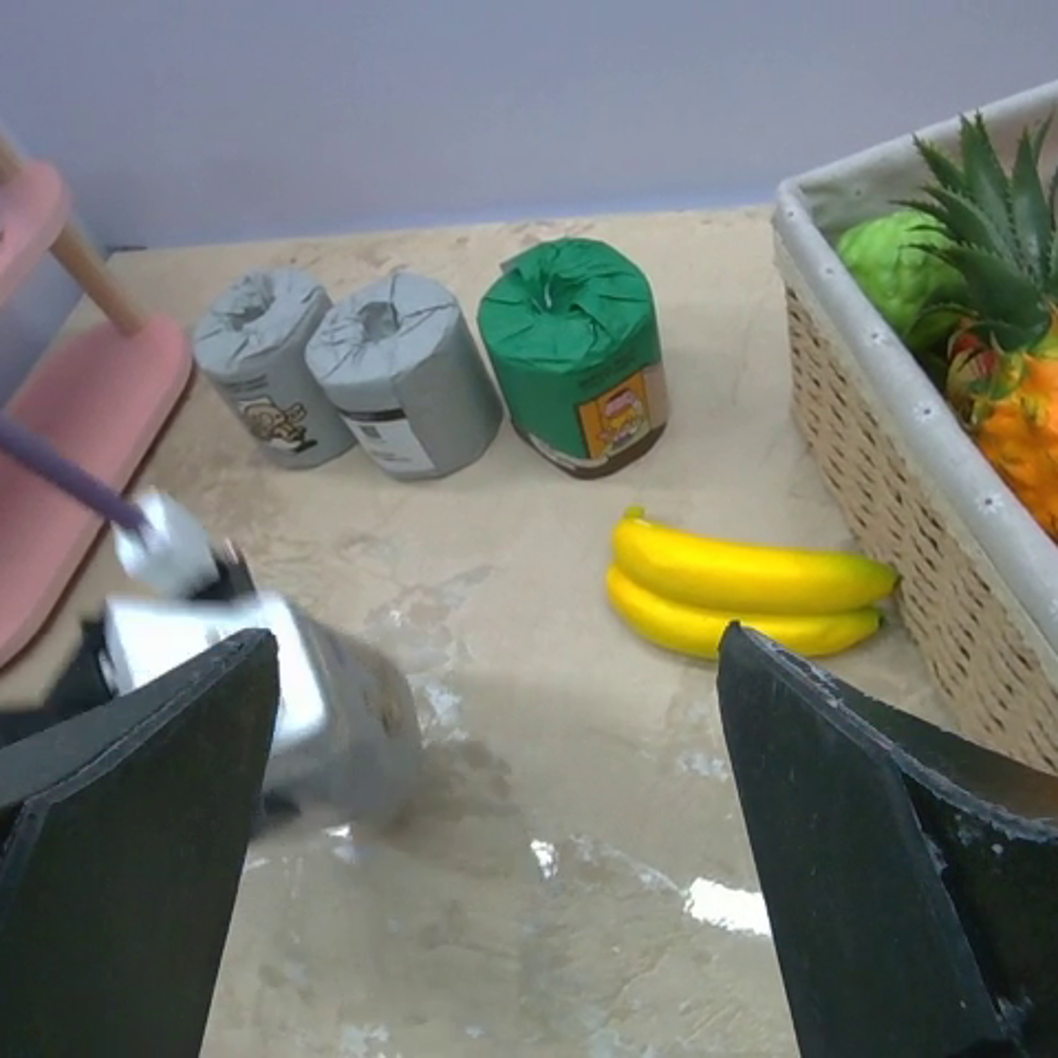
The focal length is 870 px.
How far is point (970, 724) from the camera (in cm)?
42.1
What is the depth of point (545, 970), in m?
0.44
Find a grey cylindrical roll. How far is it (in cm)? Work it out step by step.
Location: (393, 358)
Opposite edges: (356, 294), (468, 463)
Span in the image = sqrt((468 - 356)^2 + (463 - 294)^2) = 203 px
Physical span: about 14.1 cm
Depth = focal length * physical span / span in the image = 870 * 14.1 / 203 = 60.4 cm
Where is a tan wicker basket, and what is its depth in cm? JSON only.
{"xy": [1037, 671], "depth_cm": 33.0}
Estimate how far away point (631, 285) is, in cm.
53.2
